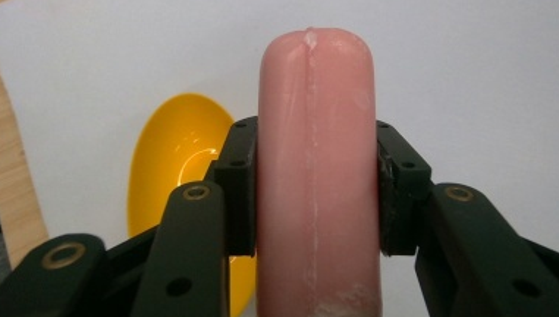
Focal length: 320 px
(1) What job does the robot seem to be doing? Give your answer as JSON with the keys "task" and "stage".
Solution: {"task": "seems to be picking up or moving an object, possibly to place it in or near a bowl", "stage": "object held between the jaws"}
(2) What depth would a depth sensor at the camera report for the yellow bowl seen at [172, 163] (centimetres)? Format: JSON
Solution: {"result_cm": 20.0}
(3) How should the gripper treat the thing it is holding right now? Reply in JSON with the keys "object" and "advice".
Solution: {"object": "long pink item with rounded end", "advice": "Keep a steady, gentle grip on both sides, avoid squeezing harder than needed, and lower it slowly before opening the jaws."}
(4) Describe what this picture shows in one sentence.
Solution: A dark two-jawed gripper holds a long, rounded pink object above a white surface, with a shiny yellow bowl-like item partly hidden behind it.
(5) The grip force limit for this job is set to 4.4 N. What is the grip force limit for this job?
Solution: The grip force limit is 4.4 N.
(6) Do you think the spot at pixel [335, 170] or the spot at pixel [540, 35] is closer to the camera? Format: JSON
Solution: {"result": "spot at pixel [335, 170]"}
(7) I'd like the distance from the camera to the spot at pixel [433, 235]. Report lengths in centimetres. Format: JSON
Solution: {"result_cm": 7.0}
